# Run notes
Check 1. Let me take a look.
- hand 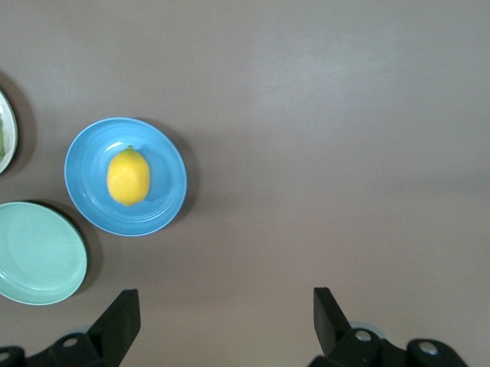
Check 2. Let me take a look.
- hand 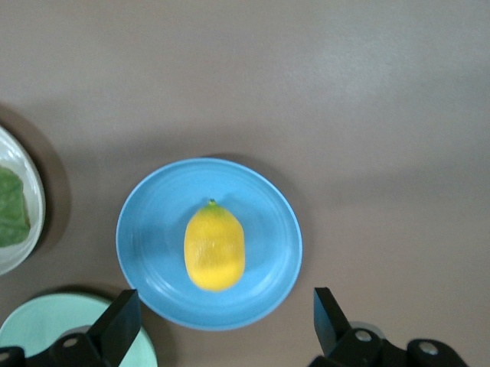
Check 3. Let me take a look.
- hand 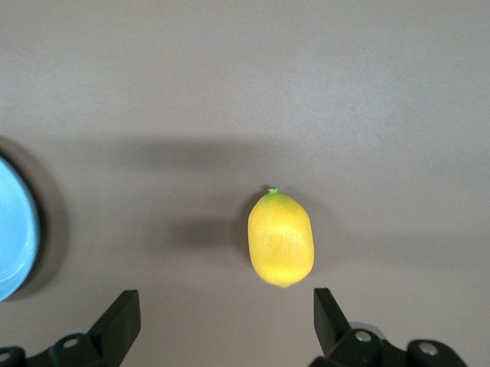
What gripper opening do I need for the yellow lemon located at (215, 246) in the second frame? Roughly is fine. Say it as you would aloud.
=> Six centimetres.
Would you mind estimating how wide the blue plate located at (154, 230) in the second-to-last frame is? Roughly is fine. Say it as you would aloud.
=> Twenty centimetres.
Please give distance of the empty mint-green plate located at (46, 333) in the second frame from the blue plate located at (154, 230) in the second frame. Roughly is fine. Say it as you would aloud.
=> Twenty-one centimetres.
